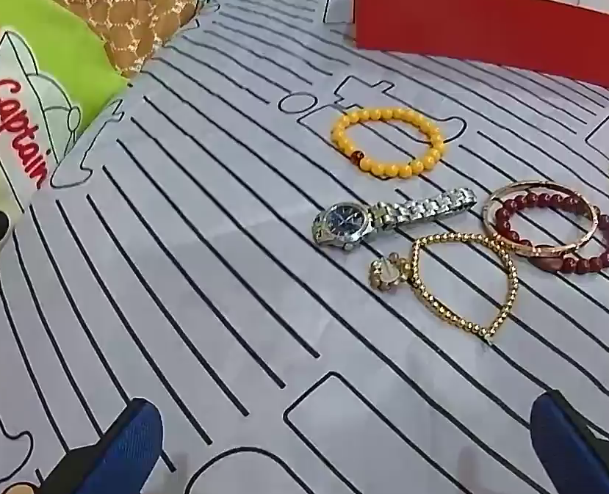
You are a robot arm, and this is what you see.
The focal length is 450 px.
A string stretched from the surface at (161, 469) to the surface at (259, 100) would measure 9.4 inches.
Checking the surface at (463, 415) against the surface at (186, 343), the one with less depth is the surface at (463, 415).
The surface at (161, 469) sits 6.1 inches from the camera.
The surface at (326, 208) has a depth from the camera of 9.2 inches.
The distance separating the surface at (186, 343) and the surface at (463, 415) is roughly 4.7 inches.
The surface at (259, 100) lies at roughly 11.8 inches from the camera.
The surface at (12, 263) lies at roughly 9.1 inches from the camera.
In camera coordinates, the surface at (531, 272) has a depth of 7.7 inches.
